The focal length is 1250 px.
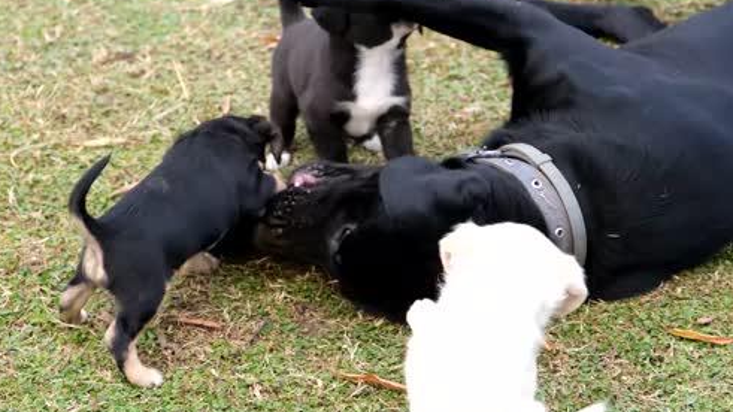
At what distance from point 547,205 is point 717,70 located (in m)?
0.88

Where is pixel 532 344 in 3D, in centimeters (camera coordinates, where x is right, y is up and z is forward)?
(35, -30, 267)

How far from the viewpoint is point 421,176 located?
11.3 ft

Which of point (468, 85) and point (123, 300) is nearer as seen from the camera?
point (123, 300)

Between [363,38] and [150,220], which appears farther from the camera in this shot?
[363,38]

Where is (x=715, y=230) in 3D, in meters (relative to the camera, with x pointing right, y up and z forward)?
(1.03, -0.07, 3.69)

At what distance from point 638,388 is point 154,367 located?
1.31 m

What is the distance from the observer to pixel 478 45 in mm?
4128

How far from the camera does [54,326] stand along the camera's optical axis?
355 cm

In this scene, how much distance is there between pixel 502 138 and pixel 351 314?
28.2 inches

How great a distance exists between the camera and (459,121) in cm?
448

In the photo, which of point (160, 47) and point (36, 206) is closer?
point (36, 206)

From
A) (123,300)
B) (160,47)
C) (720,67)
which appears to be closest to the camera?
(123,300)

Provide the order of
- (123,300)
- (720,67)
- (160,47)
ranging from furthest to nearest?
(160,47) → (720,67) → (123,300)

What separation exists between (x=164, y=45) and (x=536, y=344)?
2.63m

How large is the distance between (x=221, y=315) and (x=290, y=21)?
1272 mm

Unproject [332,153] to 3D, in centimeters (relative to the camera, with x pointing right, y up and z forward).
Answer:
(-11, 18, 413)

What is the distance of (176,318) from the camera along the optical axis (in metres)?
3.59

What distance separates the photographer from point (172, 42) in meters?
4.90

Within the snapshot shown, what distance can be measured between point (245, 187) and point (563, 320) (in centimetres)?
99

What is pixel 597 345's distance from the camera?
11.4 ft

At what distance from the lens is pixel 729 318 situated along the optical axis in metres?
3.56

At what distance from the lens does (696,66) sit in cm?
397
